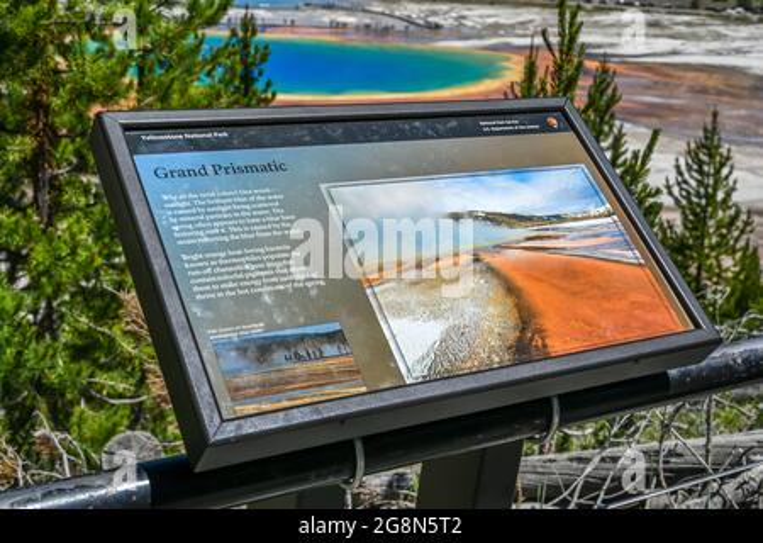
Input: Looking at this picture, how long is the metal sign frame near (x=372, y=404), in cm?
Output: 82.8 centimetres
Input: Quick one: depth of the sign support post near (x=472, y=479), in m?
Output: 2.641 metres
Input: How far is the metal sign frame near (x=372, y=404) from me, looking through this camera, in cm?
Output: 223.7 centimetres
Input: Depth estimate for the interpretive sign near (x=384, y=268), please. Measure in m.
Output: 2.373 metres
